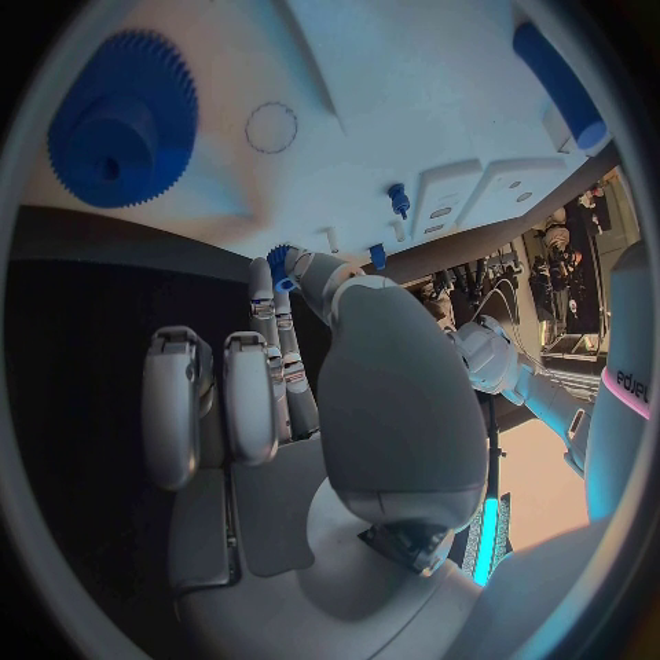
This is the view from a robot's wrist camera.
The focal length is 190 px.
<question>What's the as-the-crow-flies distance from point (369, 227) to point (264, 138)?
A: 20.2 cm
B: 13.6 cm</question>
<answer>B</answer>
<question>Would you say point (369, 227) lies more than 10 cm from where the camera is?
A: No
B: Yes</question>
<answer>B</answer>
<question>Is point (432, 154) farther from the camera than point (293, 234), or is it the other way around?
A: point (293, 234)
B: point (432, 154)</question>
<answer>A</answer>
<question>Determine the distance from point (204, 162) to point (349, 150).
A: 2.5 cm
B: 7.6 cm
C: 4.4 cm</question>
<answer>B</answer>
